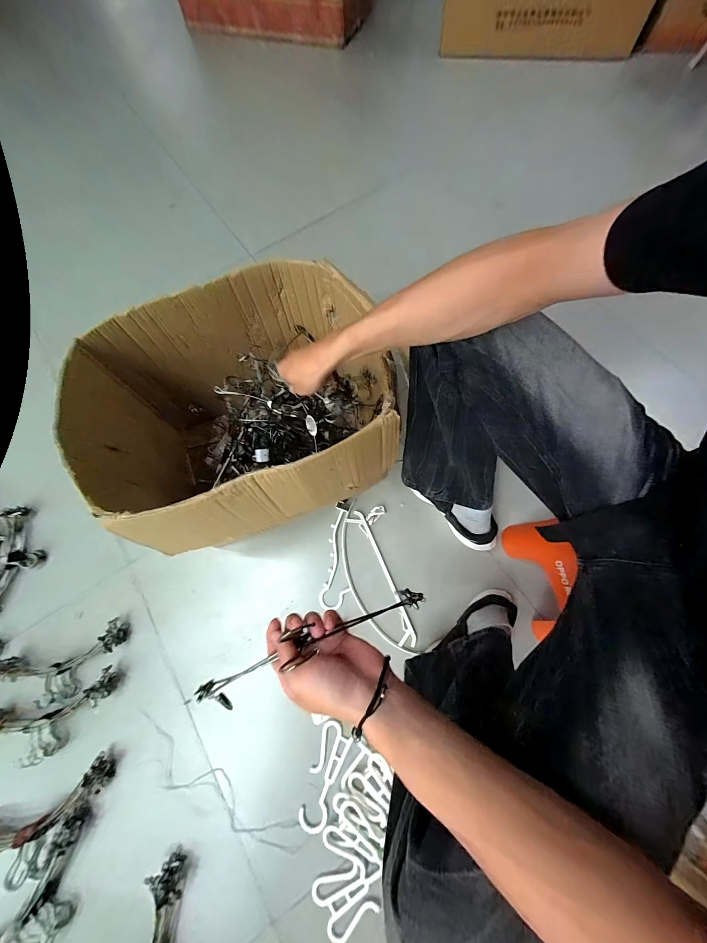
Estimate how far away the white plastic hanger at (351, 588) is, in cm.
76.7
